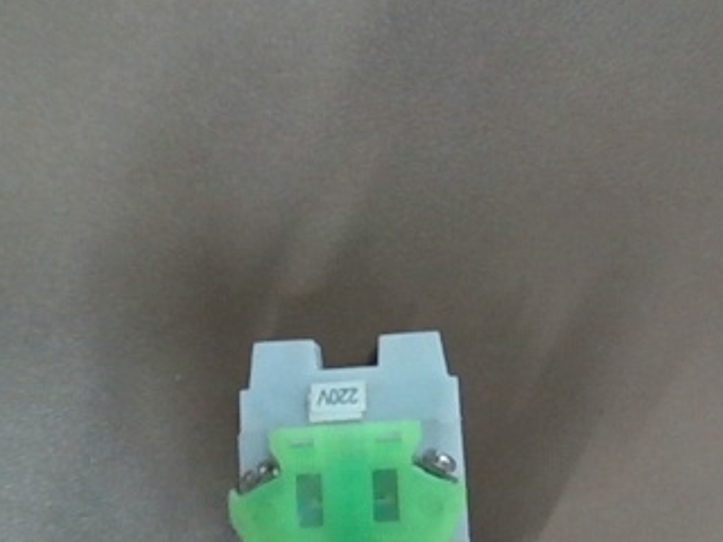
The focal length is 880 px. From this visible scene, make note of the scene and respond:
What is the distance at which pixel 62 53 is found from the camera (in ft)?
0.475

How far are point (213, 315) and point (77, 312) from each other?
0.023m

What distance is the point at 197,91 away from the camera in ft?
0.484

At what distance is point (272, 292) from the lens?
155 millimetres

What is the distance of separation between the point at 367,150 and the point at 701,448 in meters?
0.088

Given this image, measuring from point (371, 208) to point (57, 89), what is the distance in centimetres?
5.5

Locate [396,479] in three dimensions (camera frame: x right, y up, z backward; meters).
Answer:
(0.006, -0.033, -0.140)

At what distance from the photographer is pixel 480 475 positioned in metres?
0.166

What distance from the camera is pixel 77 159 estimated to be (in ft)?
0.487

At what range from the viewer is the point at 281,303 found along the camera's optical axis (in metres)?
0.156

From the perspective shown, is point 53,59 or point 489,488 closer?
point 53,59

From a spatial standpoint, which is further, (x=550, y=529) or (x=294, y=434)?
(x=550, y=529)

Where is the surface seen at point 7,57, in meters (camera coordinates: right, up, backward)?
(-0.056, 0.034, -0.144)

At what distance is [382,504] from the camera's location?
5.47 inches

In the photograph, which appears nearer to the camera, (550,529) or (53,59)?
(53,59)

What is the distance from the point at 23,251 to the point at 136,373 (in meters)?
0.028

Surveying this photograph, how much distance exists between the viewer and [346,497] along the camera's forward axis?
0.140 metres

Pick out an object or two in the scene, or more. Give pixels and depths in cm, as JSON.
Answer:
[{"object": "button", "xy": [351, 527], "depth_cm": 13.8}]
